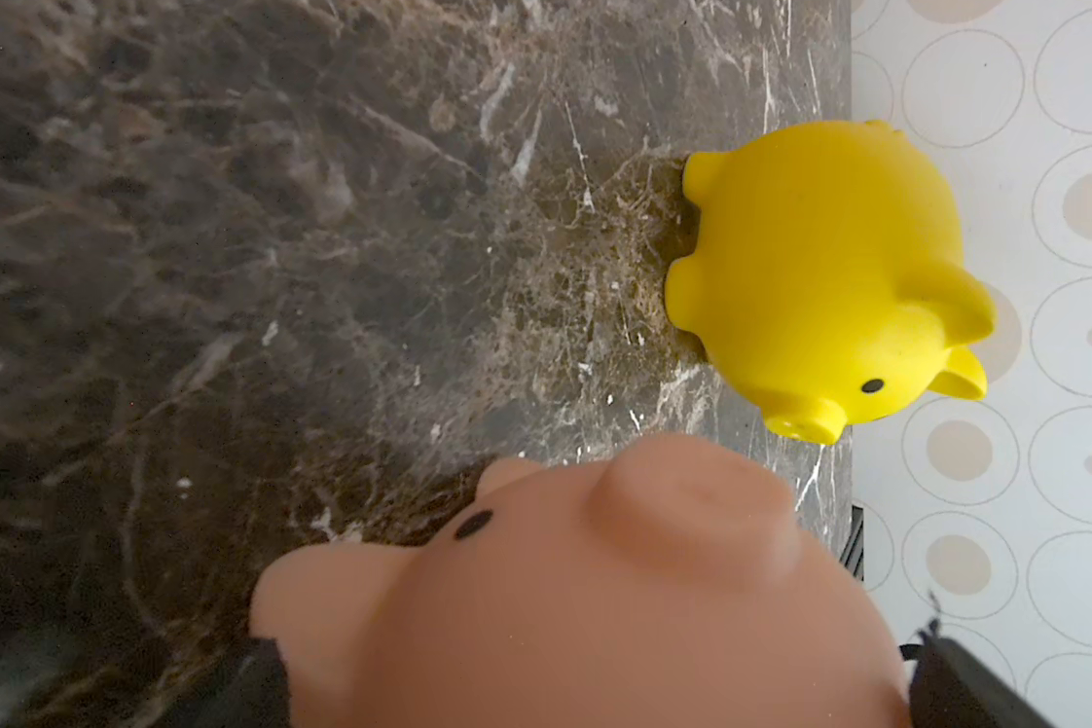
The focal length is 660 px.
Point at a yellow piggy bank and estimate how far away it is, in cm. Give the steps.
Pixel: (825, 294)
Endpoints: (776, 131), (864, 420)
Size in the image = √((864 - 776)² + (420 - 131)²) = 302 px
Real size ≈ 10.6 cm
Distance from the camera = focal length · real size / size in the image = 660 · 10.6 / 302 = 23.2 cm
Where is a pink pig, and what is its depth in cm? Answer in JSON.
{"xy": [598, 691], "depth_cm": 7.9}
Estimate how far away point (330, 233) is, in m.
0.126
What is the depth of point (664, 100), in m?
0.259
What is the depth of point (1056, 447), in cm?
62.7
